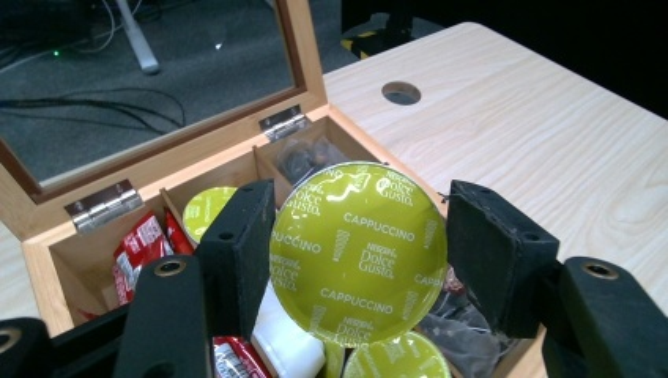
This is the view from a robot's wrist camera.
Query: I'm curious how wide the green capsule is. No need to be exact.
Result: approx. 46 mm
Query: Is the green capsule nearer to the camera than the open box, or the other way round?
Result: the green capsule
